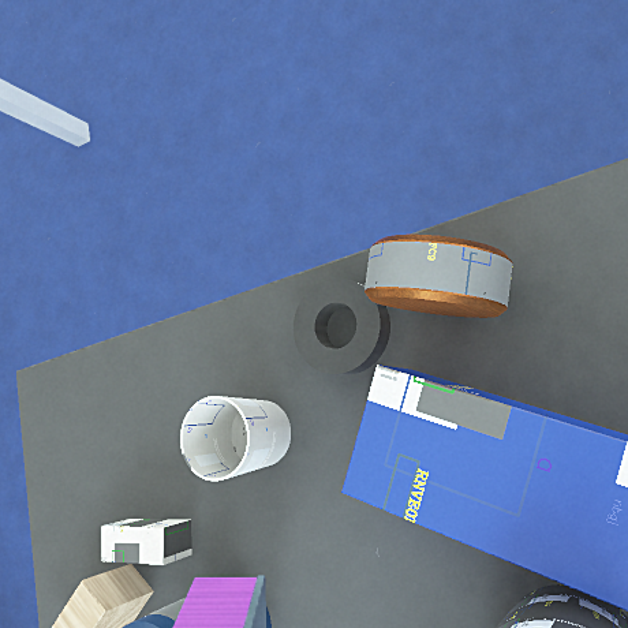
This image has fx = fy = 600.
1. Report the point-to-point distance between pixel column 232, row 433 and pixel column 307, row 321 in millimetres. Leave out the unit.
106
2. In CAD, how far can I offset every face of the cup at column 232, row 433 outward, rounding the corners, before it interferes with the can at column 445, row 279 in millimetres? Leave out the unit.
110
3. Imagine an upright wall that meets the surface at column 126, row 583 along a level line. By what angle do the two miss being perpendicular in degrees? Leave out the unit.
90
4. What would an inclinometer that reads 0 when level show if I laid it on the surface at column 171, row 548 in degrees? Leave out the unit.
89
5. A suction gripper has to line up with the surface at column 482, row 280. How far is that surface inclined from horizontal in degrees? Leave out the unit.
52
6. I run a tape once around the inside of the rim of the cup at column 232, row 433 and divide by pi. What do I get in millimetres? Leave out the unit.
52
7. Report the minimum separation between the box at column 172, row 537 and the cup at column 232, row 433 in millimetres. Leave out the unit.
65
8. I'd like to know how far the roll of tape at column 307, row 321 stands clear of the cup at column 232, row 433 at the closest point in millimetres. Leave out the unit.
44
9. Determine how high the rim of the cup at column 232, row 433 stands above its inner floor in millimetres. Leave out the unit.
50
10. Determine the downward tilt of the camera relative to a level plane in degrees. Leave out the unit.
61
